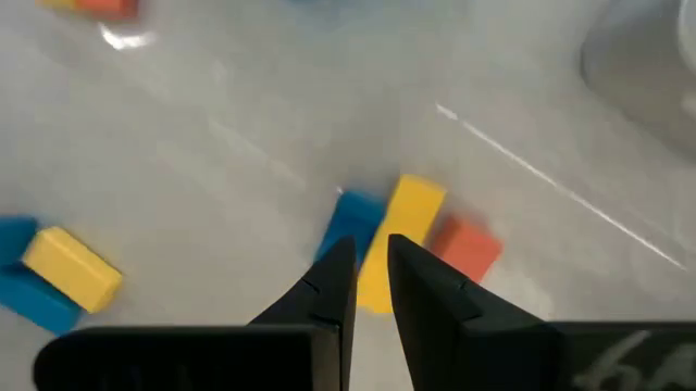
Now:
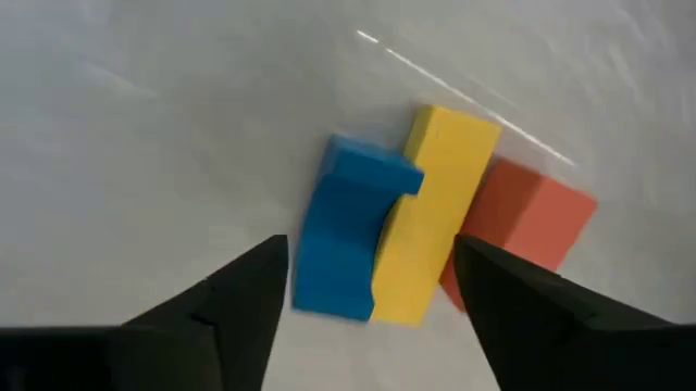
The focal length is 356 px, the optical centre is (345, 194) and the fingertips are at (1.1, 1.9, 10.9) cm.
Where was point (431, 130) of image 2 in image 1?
[399, 190]
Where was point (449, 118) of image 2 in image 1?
[412, 183]
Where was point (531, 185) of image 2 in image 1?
[456, 226]
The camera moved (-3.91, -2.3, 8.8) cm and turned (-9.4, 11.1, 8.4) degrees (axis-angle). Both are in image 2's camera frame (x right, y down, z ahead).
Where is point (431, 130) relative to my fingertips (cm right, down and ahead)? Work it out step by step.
Same point in image 1: (399, 190)
Lens distortion: small
With the camera's turn undone = (399, 190) rotated by (9.4, -11.1, -8.4) degrees = (325, 128)
Disparity in x = 325 - 431 = -106 px
Pixels from centre = 325 - 345 = -20 px
Depth = (focal length × move right - pixels from centre × move ahead) / disparity = (356 × (-3.91) - (-20) × 8.8) / (-106) = (-1391.96 - (-176)) / (-106) = -1215.96 / (-106) = 11.5 cm
Right of the camera = (x - centre x) × depth / focal length = (431 - 345) × 11.5 / 356 = 2.8 cm
Down from the camera = (y - centre y) × depth / focal length = (130 - 194) × 11.5 / 356 = -2.1 cm
Offset = (right, down, depth) - fingertips = (2.8, -2.1, 11.5) - (1.1, 1.9, 10.9) = (1.7, -4.0, 0.6) cm
Between the fingers? no
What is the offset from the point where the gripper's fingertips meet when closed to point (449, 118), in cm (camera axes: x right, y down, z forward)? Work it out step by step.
Same point in image 1: (412, 183)
Lens distortion: small
With the camera's turn undone = (412, 183) rotated by (9.4, -11.1, -8.4) degrees = (336, 120)
Disparity in x = 336 - 449 = -113 px
Pixels from centre = 336 - 345 = -9 px
Depth = (focal length × move right - pixels from centre × move ahead) / disparity = (356 × (-3.91) - (-9) × 8.8) / (-113) = (-1391.96 - (-79.2)) / (-113) = -1312.76 / (-113) = 11.6 cm
Right of the camera = (x - centre x) × depth / focal length = (449 - 345) × 11.6 / 356 = 3.4 cm
Down from the camera = (y - centre y) × depth / focal length = (118 - 194) × 11.6 / 356 = -2.5 cm
Offset = (right, down, depth) - fingertips = (3.4, -2.5, 11.6) - (1.1, 1.9, 10.9) = (2.3, -4.4, 0.7) cm
Between the fingers? no
